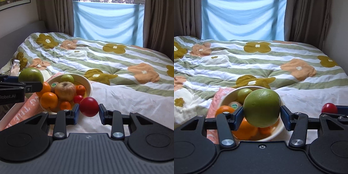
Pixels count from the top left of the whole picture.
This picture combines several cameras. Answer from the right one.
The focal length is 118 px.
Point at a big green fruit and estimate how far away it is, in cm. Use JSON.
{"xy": [262, 107], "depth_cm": 12.7}
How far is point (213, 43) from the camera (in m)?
1.11
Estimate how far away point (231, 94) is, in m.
0.37
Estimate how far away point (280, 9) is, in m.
1.33
